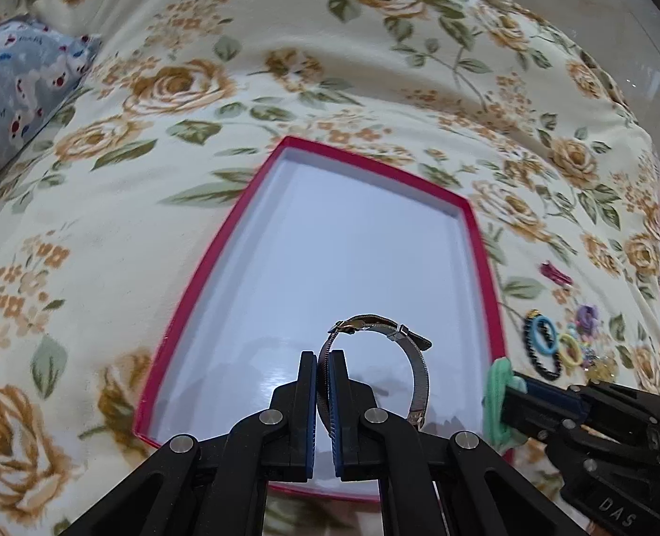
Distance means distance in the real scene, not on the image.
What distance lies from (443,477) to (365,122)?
43.9cm

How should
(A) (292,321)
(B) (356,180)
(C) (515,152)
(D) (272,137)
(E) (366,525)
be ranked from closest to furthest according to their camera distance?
1. (E) (366,525)
2. (A) (292,321)
3. (B) (356,180)
4. (D) (272,137)
5. (C) (515,152)

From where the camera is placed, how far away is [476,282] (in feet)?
0.79

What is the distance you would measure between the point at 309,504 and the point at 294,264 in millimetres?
160

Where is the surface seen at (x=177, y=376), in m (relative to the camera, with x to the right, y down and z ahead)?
(-0.086, 0.060, 0.140)

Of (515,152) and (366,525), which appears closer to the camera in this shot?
(366,525)

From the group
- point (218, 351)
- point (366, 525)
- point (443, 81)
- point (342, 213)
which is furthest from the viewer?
point (443, 81)

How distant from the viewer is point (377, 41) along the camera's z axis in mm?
388

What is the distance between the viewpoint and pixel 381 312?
206 mm

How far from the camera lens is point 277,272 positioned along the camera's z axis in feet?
0.67

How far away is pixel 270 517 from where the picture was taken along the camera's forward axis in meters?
0.10

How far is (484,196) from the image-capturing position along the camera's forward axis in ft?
1.16

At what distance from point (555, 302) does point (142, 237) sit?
1.416ft

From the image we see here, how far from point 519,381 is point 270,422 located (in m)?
0.12

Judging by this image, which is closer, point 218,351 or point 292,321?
point 218,351

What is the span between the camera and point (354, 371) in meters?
0.17

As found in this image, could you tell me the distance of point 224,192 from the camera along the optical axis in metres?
0.24

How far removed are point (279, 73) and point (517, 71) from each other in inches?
19.33

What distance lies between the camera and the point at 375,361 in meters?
0.18

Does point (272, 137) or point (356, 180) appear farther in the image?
point (272, 137)

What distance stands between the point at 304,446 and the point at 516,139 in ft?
2.25

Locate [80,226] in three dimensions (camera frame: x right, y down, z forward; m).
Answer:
(-0.241, -0.045, 0.204)

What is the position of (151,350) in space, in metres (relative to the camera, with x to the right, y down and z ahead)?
(-0.112, 0.051, 0.154)
